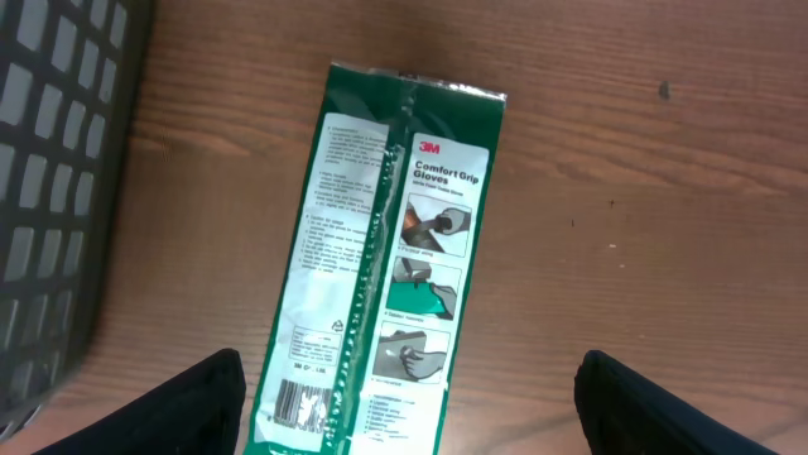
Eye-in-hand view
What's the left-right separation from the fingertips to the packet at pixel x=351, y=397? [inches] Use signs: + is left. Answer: 1.6
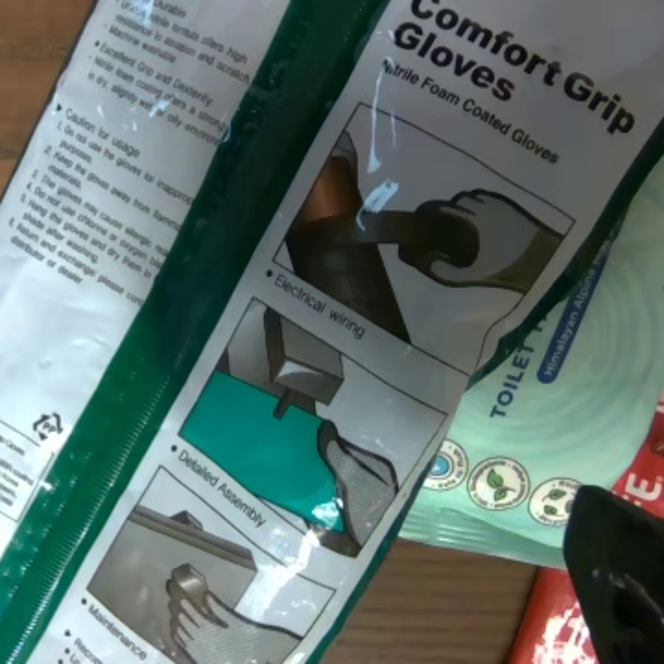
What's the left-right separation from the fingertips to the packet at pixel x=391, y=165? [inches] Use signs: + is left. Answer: -1.2
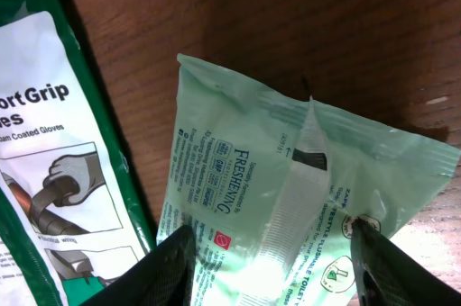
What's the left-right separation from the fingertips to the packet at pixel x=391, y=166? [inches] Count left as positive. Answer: -1.4
